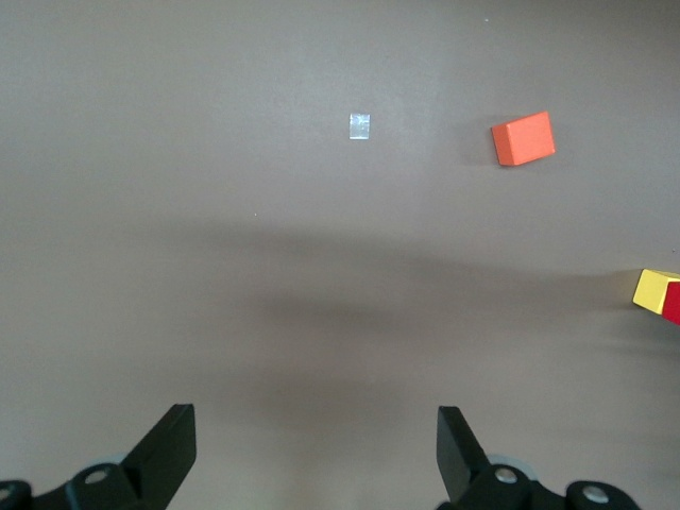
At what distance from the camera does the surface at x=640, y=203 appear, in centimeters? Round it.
54
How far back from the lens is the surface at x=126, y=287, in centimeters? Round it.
56
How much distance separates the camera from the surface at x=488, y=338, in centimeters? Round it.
58
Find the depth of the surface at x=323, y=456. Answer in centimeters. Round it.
62
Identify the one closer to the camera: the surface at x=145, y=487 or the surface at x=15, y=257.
surface at x=145, y=487
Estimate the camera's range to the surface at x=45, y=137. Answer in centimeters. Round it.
51
